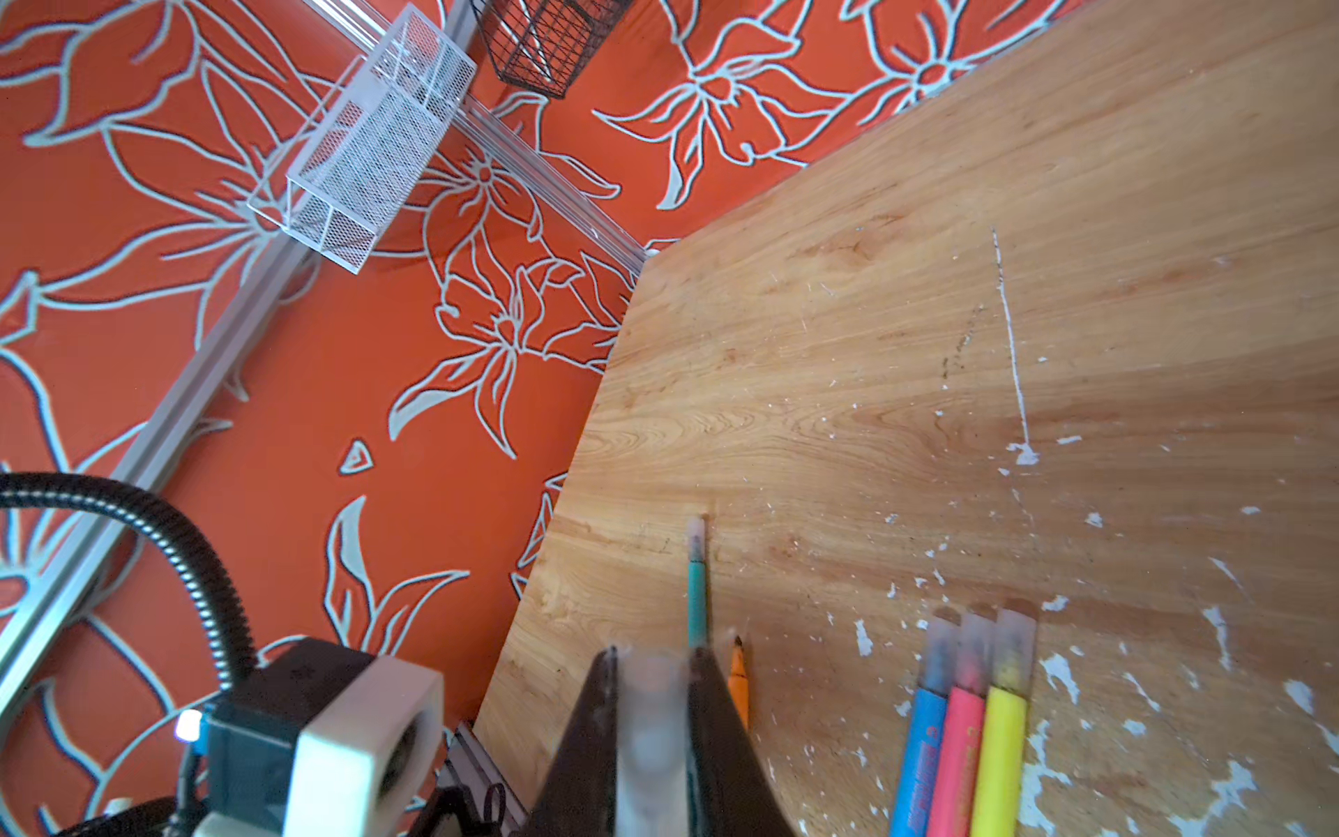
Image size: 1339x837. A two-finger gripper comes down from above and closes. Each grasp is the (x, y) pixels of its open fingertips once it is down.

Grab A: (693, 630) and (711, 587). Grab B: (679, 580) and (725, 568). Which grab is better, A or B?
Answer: B

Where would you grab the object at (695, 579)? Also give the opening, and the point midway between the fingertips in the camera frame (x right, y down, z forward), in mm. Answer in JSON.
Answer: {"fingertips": [[682, 589], [722, 571]], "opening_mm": 48, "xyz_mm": [41, 144, 411]}

